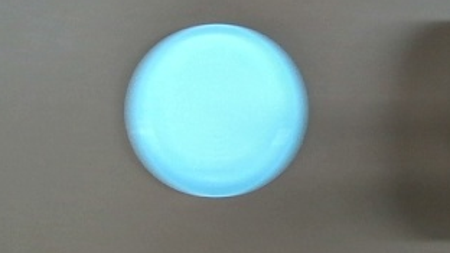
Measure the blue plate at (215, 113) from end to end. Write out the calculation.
True span ≈ 19.6 cm
Edge pixels: (126, 110), (306, 110)
Apparent span = 306 - 126 = 180 px
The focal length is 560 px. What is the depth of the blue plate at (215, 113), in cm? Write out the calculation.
Distance = focal length · true span / apparent span = 560 · 19.6 / 180 = 61.0 cm
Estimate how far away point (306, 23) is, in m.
0.63
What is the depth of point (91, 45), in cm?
59.9
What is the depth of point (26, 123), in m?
0.60
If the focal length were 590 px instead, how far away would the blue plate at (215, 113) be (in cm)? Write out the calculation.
Distance = focal length · true span / apparent span = 590 · 19.6 / 180 = 64.2 cm
